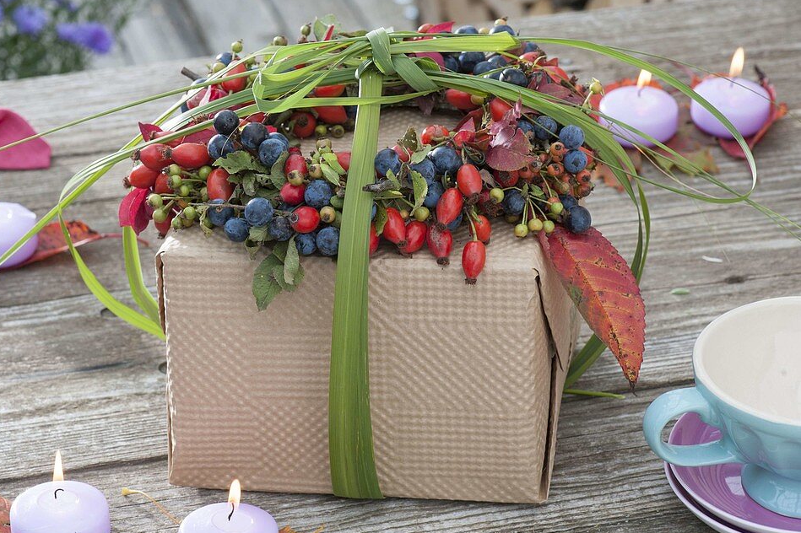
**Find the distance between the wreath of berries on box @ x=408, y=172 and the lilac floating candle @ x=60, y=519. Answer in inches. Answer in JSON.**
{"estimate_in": 8.1}

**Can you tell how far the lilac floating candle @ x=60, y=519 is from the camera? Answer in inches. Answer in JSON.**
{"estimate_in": 26.6}

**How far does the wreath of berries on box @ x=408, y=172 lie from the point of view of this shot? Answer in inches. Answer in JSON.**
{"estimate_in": 26.6}

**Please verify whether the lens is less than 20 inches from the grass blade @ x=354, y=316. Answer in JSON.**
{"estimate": false}

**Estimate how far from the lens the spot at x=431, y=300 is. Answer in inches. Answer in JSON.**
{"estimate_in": 26.8}

